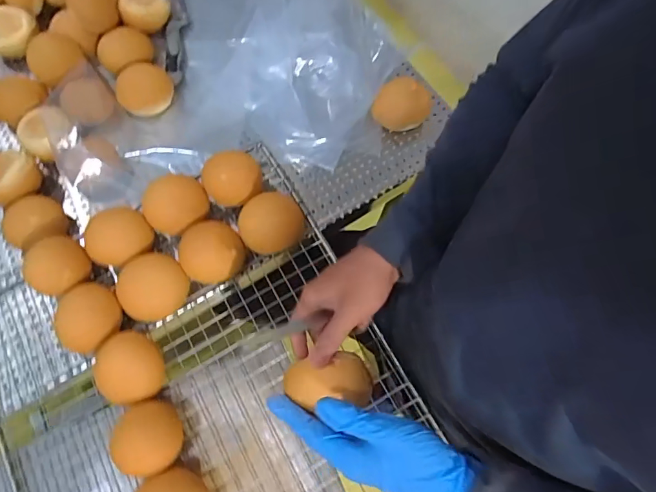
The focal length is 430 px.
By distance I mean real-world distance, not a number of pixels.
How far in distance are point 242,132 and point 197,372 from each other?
1.130 feet

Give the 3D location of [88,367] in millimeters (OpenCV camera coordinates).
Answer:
(-289, 146, 503)

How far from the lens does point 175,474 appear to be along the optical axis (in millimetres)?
460

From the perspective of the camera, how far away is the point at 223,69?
0.69 m

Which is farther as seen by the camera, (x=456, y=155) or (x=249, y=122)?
(x=249, y=122)

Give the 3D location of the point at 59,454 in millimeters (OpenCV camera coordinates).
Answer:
(-301, 233, 466)

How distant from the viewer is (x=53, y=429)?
1.558 feet

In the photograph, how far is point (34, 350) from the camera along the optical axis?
0.51 meters

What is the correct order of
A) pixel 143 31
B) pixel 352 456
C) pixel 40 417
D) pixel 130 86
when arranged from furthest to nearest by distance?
pixel 143 31 > pixel 130 86 > pixel 40 417 > pixel 352 456

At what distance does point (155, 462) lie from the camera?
44.2 centimetres

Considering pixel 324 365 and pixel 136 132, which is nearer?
pixel 324 365

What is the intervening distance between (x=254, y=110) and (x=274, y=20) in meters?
0.17

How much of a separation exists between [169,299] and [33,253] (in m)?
0.17

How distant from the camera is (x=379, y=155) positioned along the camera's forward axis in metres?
0.64

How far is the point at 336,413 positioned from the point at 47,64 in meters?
0.66

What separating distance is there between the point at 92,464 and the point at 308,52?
62.1 cm

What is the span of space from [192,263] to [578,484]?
0.42 meters

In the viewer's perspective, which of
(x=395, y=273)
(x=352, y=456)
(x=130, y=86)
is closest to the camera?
(x=352, y=456)

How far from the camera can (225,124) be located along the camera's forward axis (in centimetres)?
64.8

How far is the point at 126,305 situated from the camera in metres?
0.50

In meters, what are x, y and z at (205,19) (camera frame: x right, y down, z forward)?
(-0.204, -0.377, 0.709)

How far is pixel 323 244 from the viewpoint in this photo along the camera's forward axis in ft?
1.86

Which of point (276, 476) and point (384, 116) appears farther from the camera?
point (384, 116)
